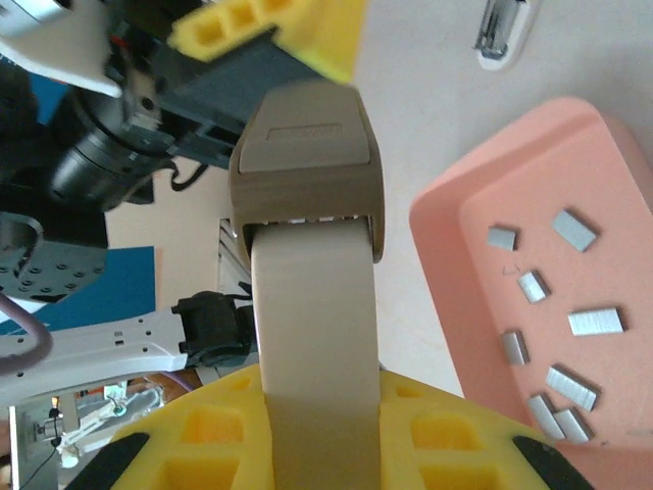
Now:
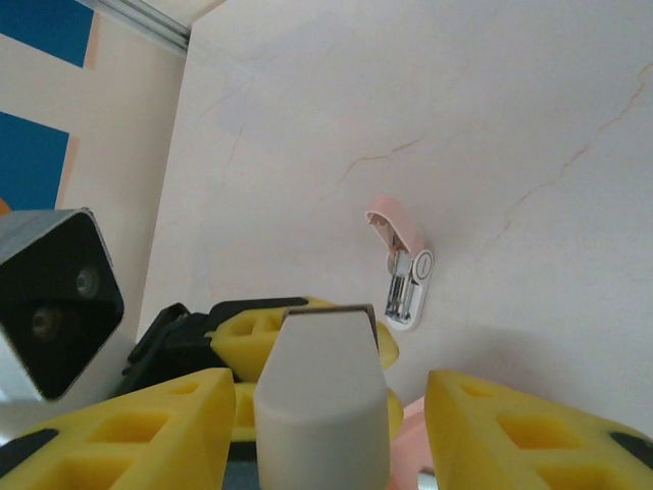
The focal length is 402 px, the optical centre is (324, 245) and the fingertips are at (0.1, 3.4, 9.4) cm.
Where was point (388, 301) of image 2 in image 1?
[480, 32]
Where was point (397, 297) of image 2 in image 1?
[495, 26]
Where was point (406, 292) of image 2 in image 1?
[508, 17]
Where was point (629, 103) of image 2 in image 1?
out of view
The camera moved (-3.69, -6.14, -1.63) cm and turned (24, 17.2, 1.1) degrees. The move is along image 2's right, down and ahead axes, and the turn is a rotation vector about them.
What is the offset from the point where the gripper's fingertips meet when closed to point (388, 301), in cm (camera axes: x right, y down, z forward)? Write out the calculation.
Same point in image 1: (480, 32)
Lens distortion: small
With the camera's turn undone = (480, 32) rotated by (-24, -17.2, -1.1) degrees = (339, 223)
Parallax in y = 223 − 301 = -78 px
Pixels from centre = 223 − 245 = -22 px
Depth = (focal length × move down − pixels from centre × move ahead) ÷ parallax = (402 × (-6.14) − (-22) × (-1.63)) ÷ (-78) = (-2468.28 − 35.86) ÷ (-78) = -2504.14 ÷ (-78) = 32.1 cm
Right of the camera = (x − centre x) × depth ÷ focal length = (388 − 324) × 32.1 ÷ 402 = 5.1 cm
Down from the camera = (y − centre y) × depth ÷ focal length = (301 − 245) × 32.1 ÷ 402 = 4.5 cm
From the fingertips = (right, down, depth) − fingertips = (5.1, 4.5, 32.1) − (0.1, 3.4, 9.4) = (5.0, 1.1, 22.7) cm
Between the fingers? no
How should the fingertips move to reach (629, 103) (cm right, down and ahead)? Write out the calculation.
Same point in image 1: out of view, so can't triangulate
Depth by eye ≈ 24.1 cm
Right of the camera ≈ 18.5 cm
Down from the camera ≈ -8.6 cm
From the fingertips = (right, down, depth) − fingertips = (18.5, -8.6, 24.1) − (0.1, 3.4, 9.4) = (18.4, -12.0, 14.7) cm
Between the fingers? no
